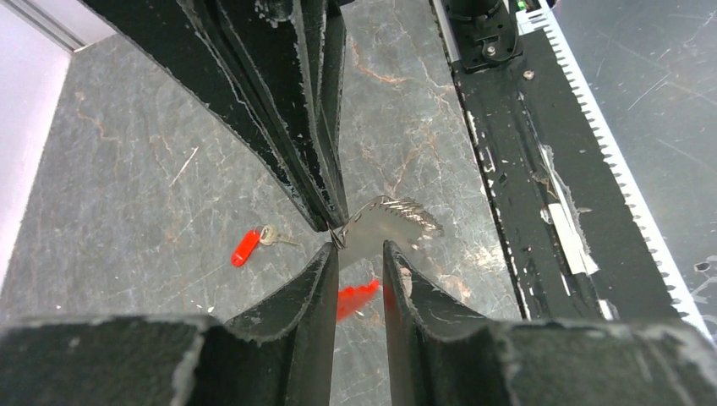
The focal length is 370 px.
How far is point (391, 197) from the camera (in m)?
0.409
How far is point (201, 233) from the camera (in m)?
0.469
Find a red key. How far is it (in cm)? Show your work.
Pixel: (249, 241)
Opposite edges: (233, 265), (257, 231)
Size in the image = sqrt((257 - 233)^2 + (265 - 231)^2) = 42 px
Actual size ≈ 4.8 cm
Depth = focal length * actual size / size in the image = 370 * 4.8 / 42 = 42.3 cm
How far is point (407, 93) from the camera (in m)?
0.457
